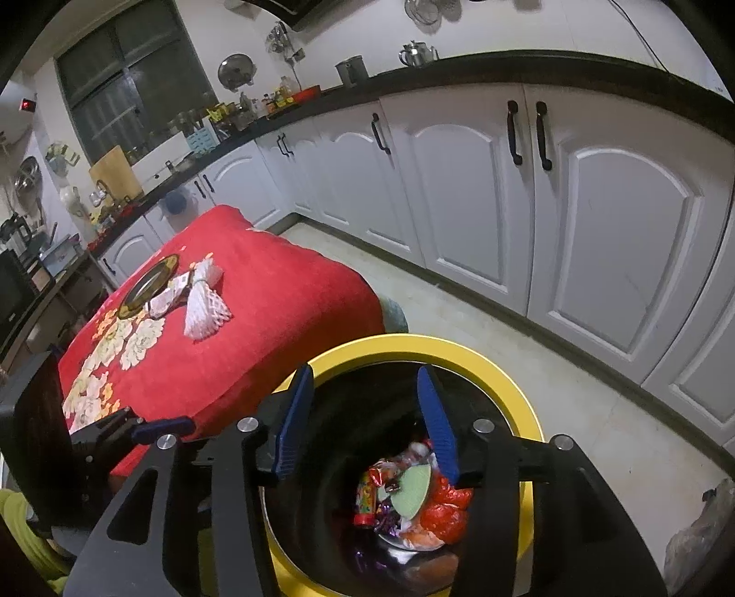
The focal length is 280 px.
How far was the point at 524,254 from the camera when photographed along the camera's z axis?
22.22 inches

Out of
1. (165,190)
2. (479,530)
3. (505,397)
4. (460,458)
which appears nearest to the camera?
(479,530)

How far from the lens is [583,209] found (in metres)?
0.369

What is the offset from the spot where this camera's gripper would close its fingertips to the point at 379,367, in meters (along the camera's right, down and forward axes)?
(0.013, 0.032, 0.157)

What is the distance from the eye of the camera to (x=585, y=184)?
1.104ft

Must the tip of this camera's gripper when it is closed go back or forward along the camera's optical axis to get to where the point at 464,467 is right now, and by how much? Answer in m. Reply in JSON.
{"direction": "back", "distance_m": 0.067}

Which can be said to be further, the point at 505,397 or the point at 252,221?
the point at 252,221

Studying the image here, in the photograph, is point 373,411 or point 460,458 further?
point 373,411

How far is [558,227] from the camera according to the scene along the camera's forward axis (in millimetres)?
442

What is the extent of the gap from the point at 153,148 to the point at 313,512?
2410 mm

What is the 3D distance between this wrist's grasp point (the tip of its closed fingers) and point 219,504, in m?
0.091

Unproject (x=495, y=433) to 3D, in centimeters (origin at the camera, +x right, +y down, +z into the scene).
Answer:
(3.9, 3.9, 7.1)

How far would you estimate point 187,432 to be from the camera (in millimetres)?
177

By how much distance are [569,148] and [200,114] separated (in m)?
2.331

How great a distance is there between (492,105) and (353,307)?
441mm

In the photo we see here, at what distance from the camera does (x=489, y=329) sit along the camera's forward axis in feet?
2.728

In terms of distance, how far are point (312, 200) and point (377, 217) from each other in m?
0.560

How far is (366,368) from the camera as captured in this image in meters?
0.288

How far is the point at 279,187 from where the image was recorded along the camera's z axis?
165.7 cm

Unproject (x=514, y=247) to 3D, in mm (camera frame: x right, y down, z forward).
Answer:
(345, -124, 580)

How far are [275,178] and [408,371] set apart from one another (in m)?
1.697

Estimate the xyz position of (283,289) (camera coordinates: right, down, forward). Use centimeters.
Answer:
(-9.1, -1.3, 30.4)

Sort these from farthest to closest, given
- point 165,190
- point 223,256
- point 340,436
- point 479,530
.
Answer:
point 165,190 → point 223,256 → point 340,436 → point 479,530

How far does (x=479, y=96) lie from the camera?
38.6 cm

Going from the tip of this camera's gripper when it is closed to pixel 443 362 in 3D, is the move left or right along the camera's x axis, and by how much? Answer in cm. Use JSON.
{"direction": "right", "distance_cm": 7.0}

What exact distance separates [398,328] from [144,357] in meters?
0.371

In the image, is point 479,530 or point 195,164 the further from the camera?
point 195,164
